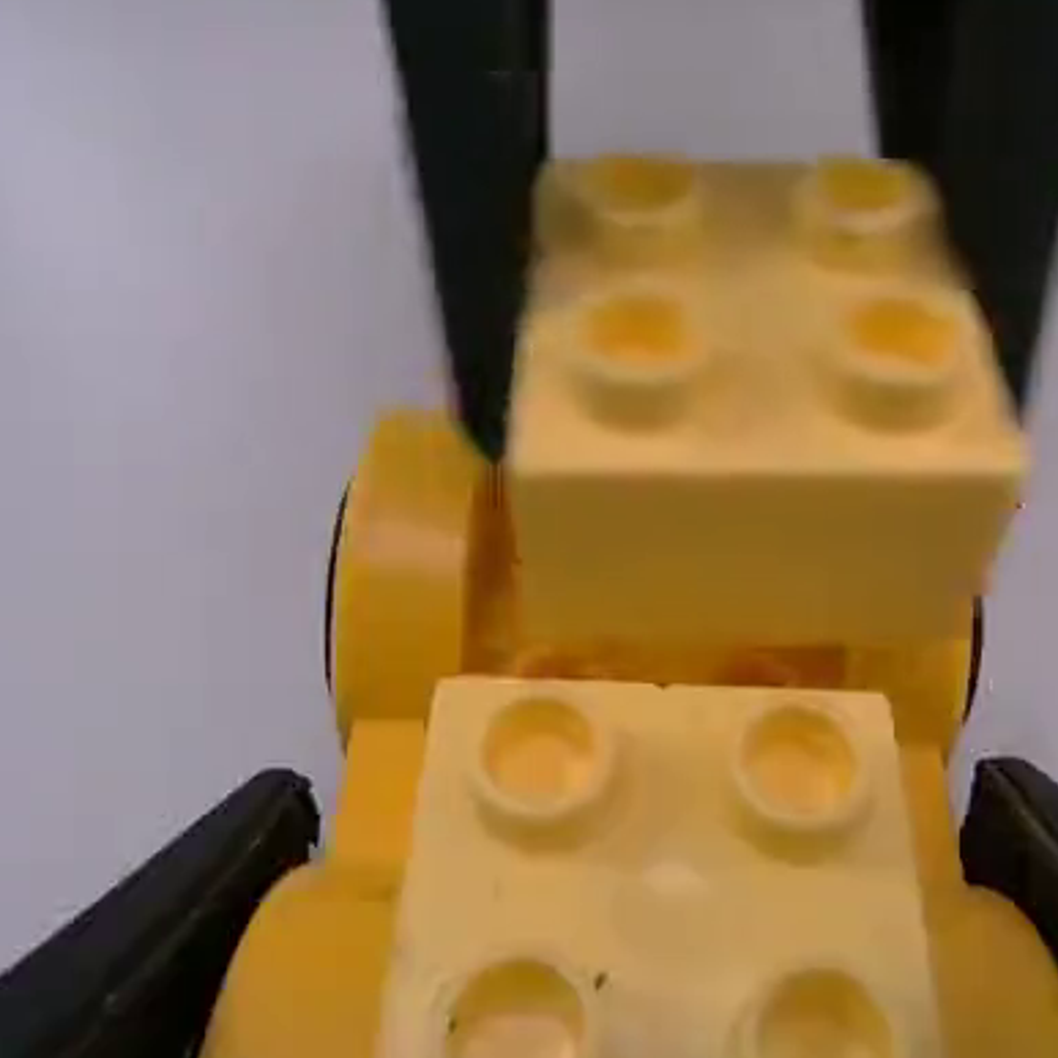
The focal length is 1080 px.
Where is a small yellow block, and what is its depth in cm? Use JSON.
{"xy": [766, 408], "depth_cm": 7.4}
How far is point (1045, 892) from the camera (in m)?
0.076
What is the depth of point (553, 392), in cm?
7.4
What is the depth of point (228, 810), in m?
0.082
